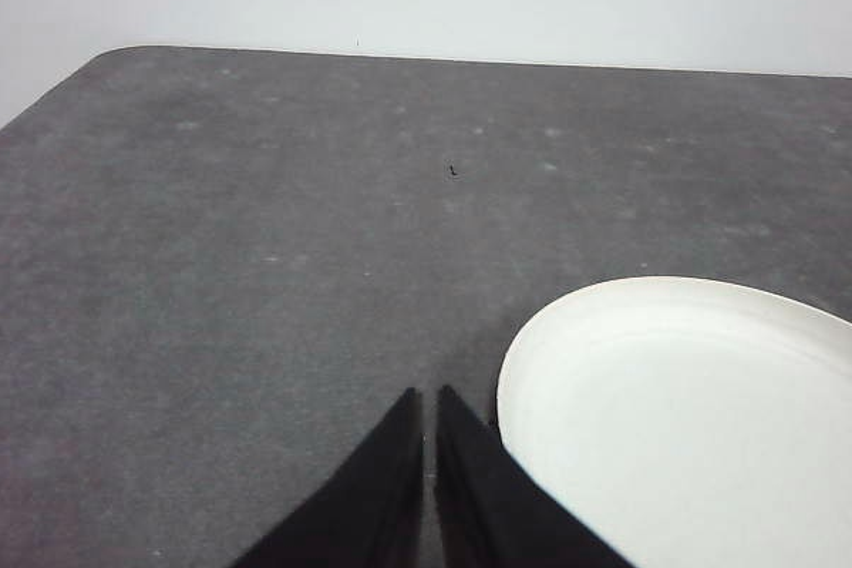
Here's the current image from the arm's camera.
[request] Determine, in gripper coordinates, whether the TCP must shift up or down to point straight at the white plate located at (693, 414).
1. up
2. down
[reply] 2.
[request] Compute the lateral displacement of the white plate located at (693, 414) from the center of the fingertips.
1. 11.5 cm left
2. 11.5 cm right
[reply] 2.
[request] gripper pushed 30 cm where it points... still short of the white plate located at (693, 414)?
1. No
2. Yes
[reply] 1.
